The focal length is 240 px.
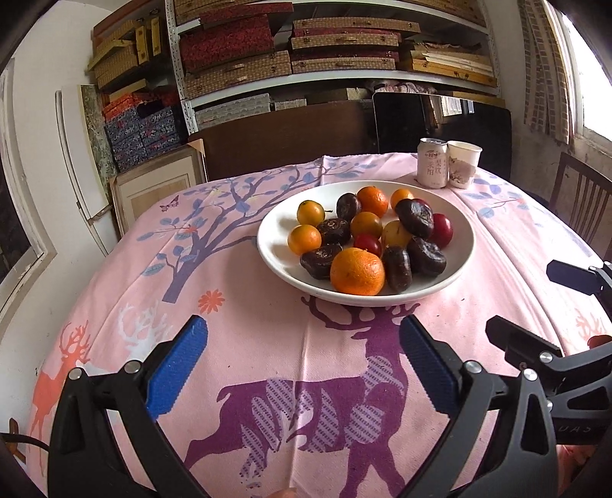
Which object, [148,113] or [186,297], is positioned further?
[148,113]

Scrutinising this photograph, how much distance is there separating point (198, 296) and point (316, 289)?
145 mm

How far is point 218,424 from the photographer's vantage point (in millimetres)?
131

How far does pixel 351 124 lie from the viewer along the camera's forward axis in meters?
1.019

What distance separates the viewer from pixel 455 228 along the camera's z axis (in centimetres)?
24.2

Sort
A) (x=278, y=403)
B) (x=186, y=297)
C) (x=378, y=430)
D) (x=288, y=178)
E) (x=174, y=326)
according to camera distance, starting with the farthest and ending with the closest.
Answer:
(x=288, y=178), (x=186, y=297), (x=174, y=326), (x=278, y=403), (x=378, y=430)

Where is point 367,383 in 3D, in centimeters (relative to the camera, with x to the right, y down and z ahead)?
(4.7, 9.5, 14.8)

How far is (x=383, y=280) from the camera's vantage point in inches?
7.26

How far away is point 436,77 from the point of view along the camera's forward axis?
0.868m

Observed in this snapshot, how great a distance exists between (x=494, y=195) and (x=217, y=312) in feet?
1.597

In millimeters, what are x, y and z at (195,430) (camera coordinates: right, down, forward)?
(-81, 135, 126)

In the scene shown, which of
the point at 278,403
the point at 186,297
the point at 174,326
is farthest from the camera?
the point at 186,297

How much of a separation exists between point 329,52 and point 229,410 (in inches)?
52.89

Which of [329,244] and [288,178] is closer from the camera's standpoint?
[329,244]

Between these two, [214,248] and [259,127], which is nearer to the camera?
[214,248]

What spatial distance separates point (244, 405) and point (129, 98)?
1.621m

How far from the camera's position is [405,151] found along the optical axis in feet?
3.297

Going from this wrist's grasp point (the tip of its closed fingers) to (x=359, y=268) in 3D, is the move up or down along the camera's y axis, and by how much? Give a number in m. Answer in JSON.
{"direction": "up", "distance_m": 0.022}

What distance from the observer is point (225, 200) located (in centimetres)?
45.7

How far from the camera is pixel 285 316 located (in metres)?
0.210

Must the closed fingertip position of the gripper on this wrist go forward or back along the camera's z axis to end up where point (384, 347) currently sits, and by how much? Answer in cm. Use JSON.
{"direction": "forward", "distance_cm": 3.8}

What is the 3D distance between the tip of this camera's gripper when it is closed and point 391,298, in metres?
0.072

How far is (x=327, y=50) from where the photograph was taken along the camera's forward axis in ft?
2.808

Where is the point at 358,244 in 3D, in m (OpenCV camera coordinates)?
(0.057, -0.007, 0.234)

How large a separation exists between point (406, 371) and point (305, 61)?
1.219 metres

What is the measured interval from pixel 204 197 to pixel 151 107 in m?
1.146

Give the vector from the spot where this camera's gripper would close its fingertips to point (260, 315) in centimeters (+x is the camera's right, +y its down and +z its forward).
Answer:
(-4.0, 2.5, 8.5)
